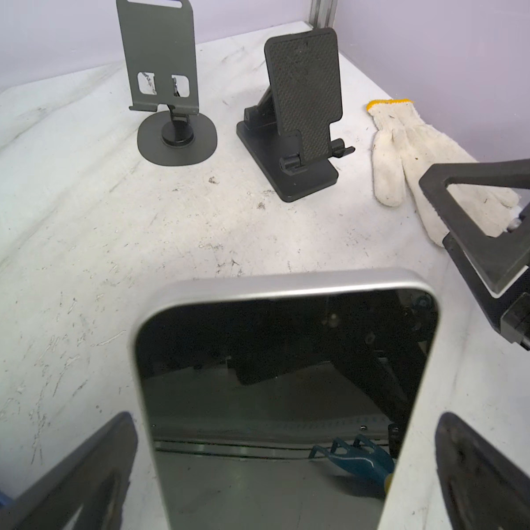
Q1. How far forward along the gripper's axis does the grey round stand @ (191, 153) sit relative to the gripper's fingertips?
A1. 269 mm

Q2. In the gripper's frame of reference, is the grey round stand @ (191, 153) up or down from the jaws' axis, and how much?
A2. up 41 mm

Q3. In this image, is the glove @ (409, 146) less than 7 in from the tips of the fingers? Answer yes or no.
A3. no

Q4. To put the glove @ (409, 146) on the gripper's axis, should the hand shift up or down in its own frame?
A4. up

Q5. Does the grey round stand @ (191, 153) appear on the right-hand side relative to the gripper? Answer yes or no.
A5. no

